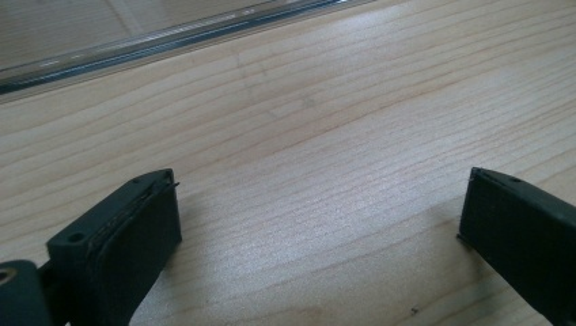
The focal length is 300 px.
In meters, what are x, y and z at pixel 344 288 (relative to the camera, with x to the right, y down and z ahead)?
(0.017, 0.038, 0.089)

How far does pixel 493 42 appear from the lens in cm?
13.4

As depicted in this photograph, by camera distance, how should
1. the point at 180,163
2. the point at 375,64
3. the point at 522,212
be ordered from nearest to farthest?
the point at 522,212, the point at 180,163, the point at 375,64

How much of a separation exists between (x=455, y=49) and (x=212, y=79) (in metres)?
0.11

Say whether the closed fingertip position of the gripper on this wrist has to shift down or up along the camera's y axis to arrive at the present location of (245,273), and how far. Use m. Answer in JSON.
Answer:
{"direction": "down", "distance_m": 0.028}

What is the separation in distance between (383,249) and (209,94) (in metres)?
0.09

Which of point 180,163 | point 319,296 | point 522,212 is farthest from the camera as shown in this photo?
point 180,163

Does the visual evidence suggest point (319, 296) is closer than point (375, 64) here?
Yes

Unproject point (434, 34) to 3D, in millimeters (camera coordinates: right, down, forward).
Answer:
(69, -60, 137)

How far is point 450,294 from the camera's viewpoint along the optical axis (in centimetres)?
8.7

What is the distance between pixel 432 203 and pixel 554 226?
0.04 m

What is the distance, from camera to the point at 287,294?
8.8 cm

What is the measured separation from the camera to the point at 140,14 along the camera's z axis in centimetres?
14.6

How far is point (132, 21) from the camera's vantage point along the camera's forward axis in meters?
0.14

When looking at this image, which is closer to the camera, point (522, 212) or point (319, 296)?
point (522, 212)

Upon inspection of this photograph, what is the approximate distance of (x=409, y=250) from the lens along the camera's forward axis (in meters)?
0.09

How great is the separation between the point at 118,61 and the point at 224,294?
0.361 feet

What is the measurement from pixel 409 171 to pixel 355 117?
0.03 metres

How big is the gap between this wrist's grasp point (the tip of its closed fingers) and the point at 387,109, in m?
0.04

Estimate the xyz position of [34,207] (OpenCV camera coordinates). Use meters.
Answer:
(-0.088, 0.016, 0.101)

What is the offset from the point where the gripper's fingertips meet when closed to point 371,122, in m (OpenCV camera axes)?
(0.023, -0.022, 0.003)

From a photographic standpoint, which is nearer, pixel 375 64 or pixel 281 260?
pixel 281 260

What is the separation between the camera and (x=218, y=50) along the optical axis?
13.3 cm

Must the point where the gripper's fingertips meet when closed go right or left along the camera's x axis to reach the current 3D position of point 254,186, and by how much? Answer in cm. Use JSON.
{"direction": "left", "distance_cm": 2.2}

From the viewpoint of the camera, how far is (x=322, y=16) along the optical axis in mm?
143

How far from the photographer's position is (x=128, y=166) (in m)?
0.11

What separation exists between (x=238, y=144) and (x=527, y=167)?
10.6 cm
